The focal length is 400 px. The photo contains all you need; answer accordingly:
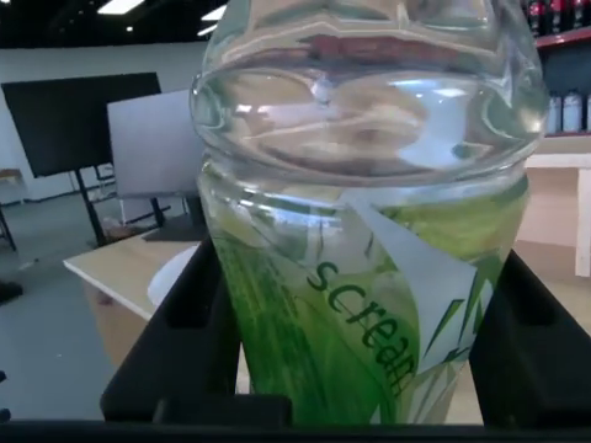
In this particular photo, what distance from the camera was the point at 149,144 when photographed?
1249 millimetres

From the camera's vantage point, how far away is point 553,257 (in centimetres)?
61.0

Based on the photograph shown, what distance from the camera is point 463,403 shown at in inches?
14.68

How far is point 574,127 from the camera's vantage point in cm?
174.9

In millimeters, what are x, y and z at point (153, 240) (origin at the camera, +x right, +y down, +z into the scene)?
(-418, 57, 1218)

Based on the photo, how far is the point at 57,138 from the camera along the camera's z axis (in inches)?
136.11

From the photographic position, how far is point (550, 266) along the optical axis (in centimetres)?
58.7

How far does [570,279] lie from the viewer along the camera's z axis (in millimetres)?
539

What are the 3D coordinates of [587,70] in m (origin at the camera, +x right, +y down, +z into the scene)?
(1.352, -0.698, 1.776)

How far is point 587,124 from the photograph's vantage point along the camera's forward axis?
172.3cm

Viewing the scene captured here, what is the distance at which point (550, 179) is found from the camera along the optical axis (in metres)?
0.620
